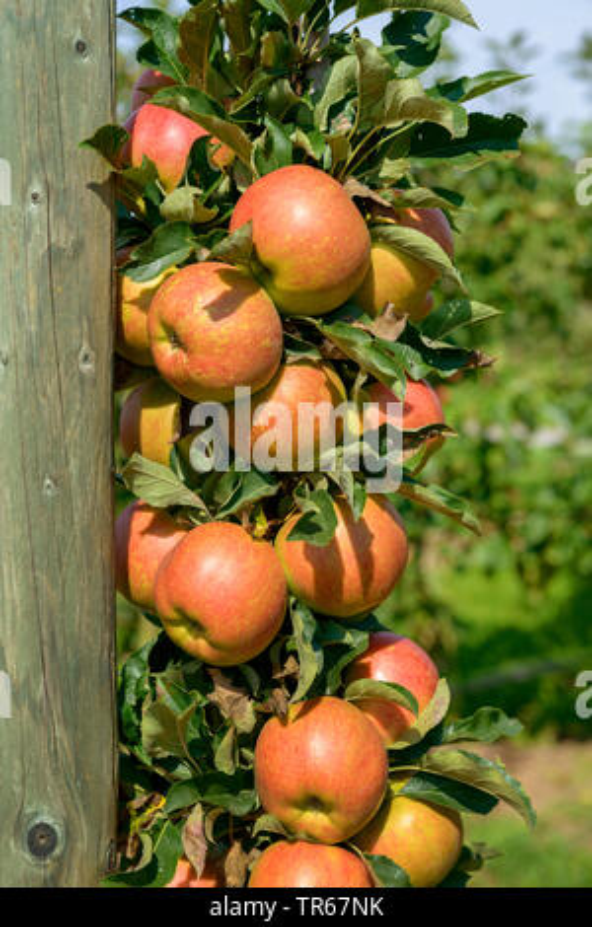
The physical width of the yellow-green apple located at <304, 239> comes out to 0.08 m.
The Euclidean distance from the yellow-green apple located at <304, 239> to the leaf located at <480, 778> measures 0.32 m.
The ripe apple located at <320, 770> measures 0.07 m across.
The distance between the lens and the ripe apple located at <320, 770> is 0.85 m.
